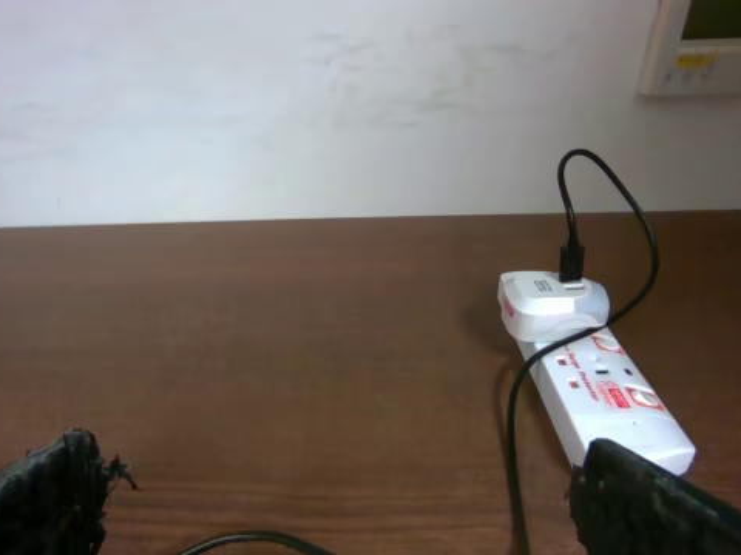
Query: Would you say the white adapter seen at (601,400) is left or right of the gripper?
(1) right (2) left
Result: 1
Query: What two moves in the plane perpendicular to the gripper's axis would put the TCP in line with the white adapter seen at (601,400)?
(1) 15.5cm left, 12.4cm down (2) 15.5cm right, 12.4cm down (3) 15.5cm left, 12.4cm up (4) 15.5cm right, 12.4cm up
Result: 2
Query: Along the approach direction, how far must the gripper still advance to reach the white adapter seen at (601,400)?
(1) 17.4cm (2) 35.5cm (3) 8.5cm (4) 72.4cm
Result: 1
